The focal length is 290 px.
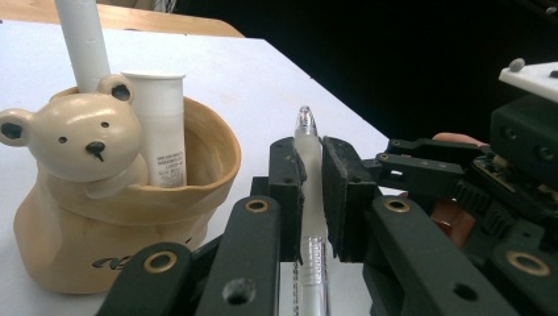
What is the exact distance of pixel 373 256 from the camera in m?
0.075

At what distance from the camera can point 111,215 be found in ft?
0.320

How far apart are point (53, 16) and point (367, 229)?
39.9 centimetres

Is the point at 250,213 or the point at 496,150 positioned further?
the point at 496,150

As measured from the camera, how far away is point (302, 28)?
1.135m

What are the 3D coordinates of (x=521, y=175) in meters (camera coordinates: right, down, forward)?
(0.132, 0.010, 0.153)

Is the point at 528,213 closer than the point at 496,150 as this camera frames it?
Yes

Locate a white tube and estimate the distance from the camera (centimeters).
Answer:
(161, 124), 12.3 centimeters

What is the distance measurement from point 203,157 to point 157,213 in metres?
0.055

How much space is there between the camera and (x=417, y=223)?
64 mm

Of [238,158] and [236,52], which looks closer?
[238,158]

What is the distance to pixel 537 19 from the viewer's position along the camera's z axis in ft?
2.504

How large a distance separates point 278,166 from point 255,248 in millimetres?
32

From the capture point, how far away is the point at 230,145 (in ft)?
0.461

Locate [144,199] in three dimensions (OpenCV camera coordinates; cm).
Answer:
(-4.6, 1.5, 9.9)

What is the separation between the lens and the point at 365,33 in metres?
1.020

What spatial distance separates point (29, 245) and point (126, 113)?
8.0cm

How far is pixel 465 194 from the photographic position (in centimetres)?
16.2

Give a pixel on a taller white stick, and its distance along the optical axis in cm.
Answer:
(82, 40), 10.2 cm

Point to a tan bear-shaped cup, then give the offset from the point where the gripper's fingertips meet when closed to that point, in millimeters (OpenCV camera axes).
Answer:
(84, 217), offset (-78, 14, -14)
